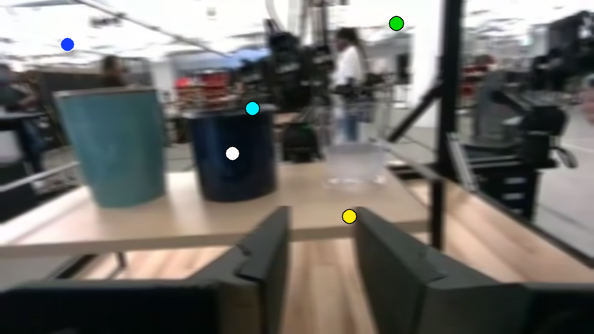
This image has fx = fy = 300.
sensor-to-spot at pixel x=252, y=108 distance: 29.3 cm
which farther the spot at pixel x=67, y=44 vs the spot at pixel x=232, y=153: the spot at pixel x=67, y=44
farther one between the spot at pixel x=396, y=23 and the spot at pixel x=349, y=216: the spot at pixel x=396, y=23
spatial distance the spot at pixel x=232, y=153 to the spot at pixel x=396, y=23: 455.1 cm
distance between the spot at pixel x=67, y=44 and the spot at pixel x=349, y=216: 575.1 cm
